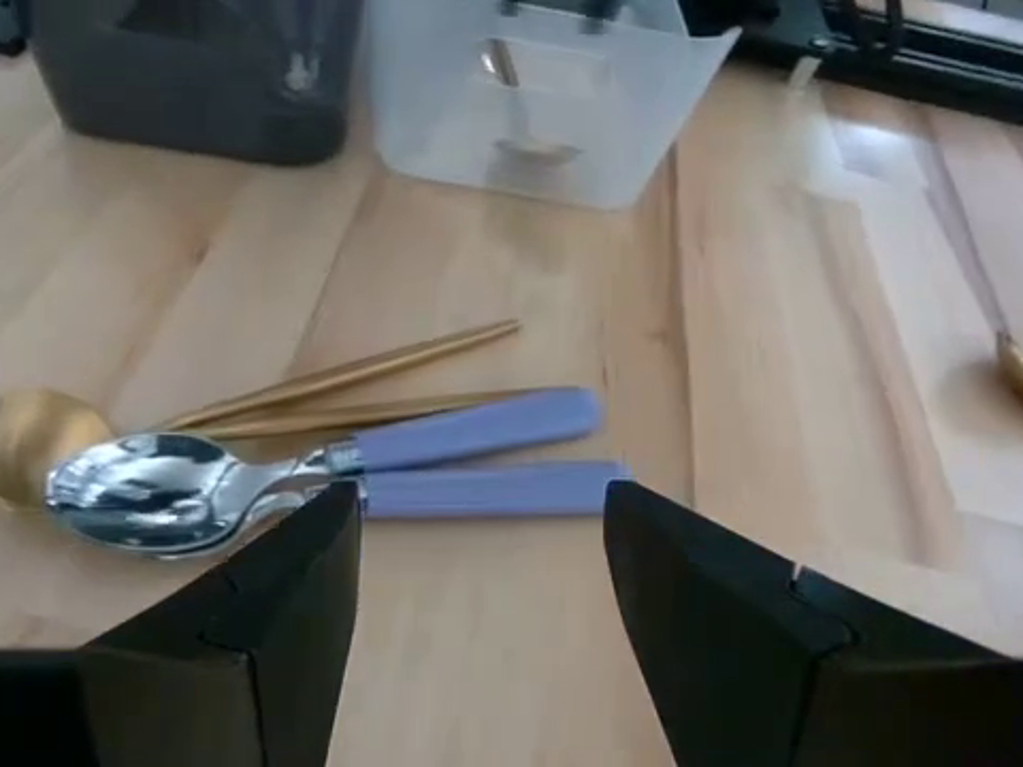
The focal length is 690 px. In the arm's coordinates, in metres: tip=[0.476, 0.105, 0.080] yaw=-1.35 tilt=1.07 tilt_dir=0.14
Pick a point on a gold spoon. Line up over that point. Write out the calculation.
Gold spoon: pixel (37, 425)
Spot straight below the gripper: (421, 679)
Gap right in the image ≈ -0.110 m
Gap up in the image ≈ 0.058 m
Image right, in the arm's axes = (cos(yaw), sin(yaw)) = (cos(-1.35), sin(-1.35)) = (0.219, -0.976)
Image up, in the arm's axes = (-sin(yaw), cos(yaw)) = (0.976, 0.219)
Move = gap right × image right + gap up × image up = -0.110 × (0.219, -0.976) + 0.058 × (0.976, 0.219) = (0.033, 0.120) m
Goal = tip + move = (0.476, 0.105) + (0.033, 0.120) = (0.509, 0.225) m
Distance to move = √(0.033² + 0.120²) = 0.124 m
Lined up to begin with (within 0.02 m)? 0.124 ≥ 0.02, so no
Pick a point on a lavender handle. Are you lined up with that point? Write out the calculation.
Lavender handle: pixel (544, 416)
Spot straight below the gripper: (421, 679)
Gap right in the image ≈ 0.039 m
Gap up in the image ≈ 0.082 m
Image right, in the arm's axes = (cos(yaw), sin(yaw)) = (cos(-1.35), sin(-1.35)) = (0.219, -0.976)
Image up, in the arm's axes = (-sin(yaw), cos(yaw)) = (0.976, 0.219)
Move = gap right × image right + gap up × image up = 0.039 × (0.219, -0.976) + 0.082 × (0.976, 0.219) = (0.089, -0.020) m
Goal = tip + move = (0.476, 0.105) + (0.089, -0.020) = (0.565, 0.085) m
Distance to move = √(0.089² + (-0.020)²) = 0.091 m
Lined up (within 0.02 m)? 0.091 ≥ 0.02, so no
